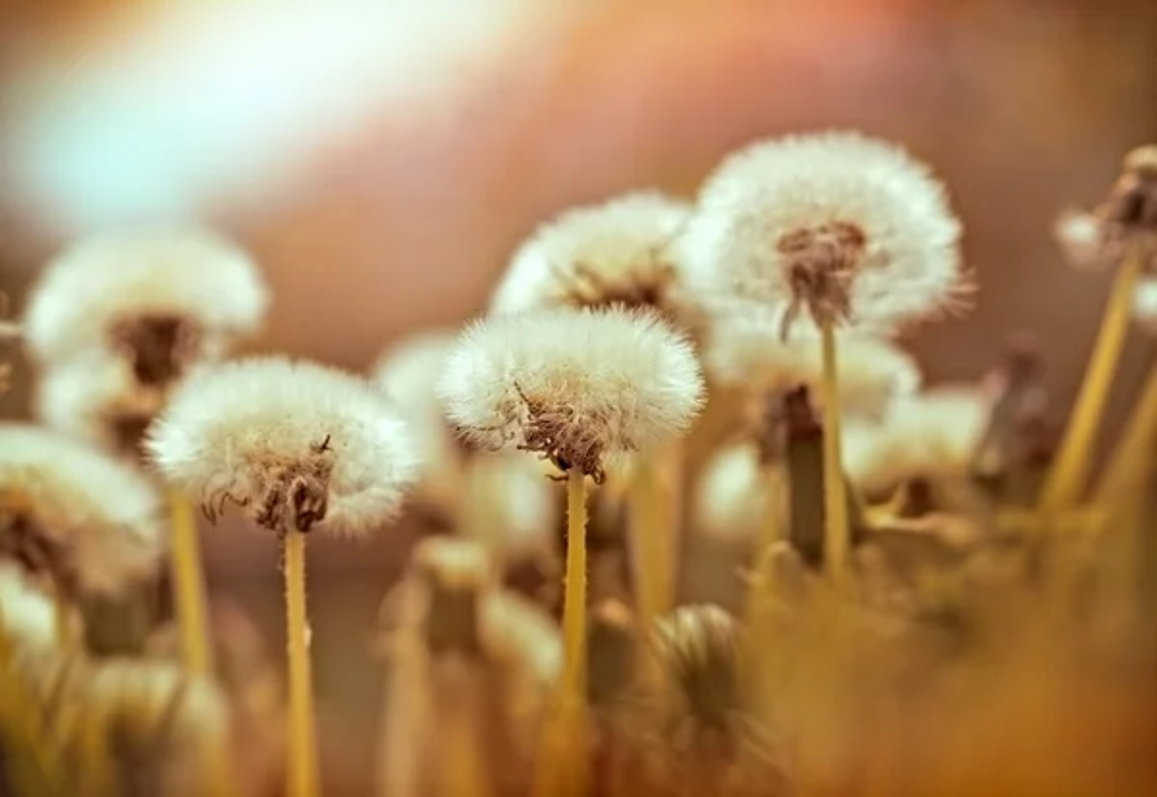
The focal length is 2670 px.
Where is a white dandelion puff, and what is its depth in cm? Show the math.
Location: (826, 232)
Edges: (691, 220), (957, 247)
Apparent size = sqrt((957 - 691)^2 + (247 - 220)^2) = 267 px
True size: about 4.1 cm
Distance = focal length * true size / apparent size = 2670 * 4.1 / 267 = 41.0 cm
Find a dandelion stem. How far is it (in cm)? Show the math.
Location: (834, 466)
Edges: (826, 319), (837, 581)
Apparent size = sqrt((837 - 826)^2 + (581 - 319)^2) = 262 px
True size: about 4.1 cm
Distance = focal length * true size / apparent size = 2670 * 4.1 / 262 = 41.8 cm
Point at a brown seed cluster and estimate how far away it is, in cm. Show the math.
Location: (286, 493)
Edges: (209, 520), (332, 471)
Apparent size = sqrt((332 - 209)^2 + (520 - 471)^2) = 132 px
True size: about 1.9 cm
Distance = focal length * true size / apparent size = 2670 * 1.9 / 132 = 38.4 cm
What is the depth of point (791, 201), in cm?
40.8
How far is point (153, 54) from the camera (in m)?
0.528
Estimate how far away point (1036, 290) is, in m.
0.509
